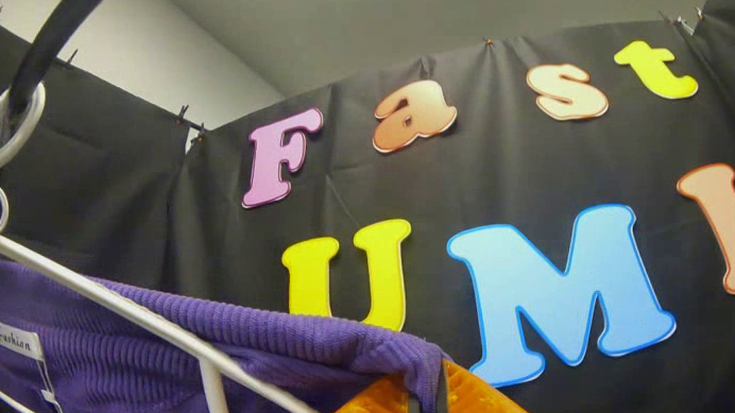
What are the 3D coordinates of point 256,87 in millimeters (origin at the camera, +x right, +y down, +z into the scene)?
(-906, -1039, 2452)

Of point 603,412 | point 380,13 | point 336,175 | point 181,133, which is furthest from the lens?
point 380,13

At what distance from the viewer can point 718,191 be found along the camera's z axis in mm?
375

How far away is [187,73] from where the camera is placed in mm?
1889

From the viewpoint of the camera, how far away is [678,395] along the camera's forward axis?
0.909ft

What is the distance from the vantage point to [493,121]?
2.371ft

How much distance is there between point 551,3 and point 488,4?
0.45 m

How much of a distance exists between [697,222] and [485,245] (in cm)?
40.4

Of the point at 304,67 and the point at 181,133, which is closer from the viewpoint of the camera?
the point at 181,133

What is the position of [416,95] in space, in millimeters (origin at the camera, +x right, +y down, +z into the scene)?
(128, -350, 893)

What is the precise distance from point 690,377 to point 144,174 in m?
1.56

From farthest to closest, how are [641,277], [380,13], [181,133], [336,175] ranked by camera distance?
[380,13] > [181,133] > [336,175] > [641,277]

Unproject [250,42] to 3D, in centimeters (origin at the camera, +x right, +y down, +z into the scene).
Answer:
(-92.6, -134.5, 217.0)

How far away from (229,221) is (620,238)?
96.0cm

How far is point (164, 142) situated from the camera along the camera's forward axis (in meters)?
1.15

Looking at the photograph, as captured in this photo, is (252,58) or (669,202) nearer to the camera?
(669,202)

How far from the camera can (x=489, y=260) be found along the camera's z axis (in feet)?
1.80

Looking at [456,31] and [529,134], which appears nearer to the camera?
[529,134]

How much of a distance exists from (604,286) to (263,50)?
8.596 ft

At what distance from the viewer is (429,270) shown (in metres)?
0.60

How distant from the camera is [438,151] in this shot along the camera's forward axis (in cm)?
74.9

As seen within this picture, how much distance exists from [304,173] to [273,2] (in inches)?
68.15

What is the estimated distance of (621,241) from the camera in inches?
17.67
